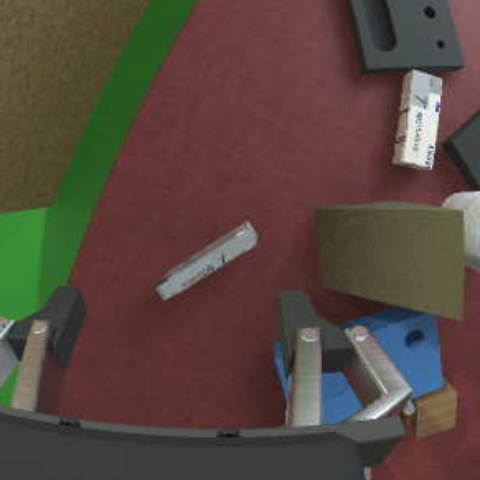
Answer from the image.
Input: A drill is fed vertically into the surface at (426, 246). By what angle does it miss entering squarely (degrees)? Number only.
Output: 59
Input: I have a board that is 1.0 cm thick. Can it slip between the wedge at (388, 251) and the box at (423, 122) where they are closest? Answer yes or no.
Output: Yes
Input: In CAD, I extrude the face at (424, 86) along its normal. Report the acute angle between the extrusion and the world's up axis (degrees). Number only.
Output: 0
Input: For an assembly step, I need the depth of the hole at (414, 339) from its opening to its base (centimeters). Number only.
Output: 1.2
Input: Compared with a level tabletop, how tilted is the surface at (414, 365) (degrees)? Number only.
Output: 0
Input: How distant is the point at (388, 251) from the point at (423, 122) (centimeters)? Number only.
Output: 8.2
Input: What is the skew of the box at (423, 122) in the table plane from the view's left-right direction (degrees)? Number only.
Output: 80
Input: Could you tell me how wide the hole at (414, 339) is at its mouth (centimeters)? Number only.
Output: 1.3
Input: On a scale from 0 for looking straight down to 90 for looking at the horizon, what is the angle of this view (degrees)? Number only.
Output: 9
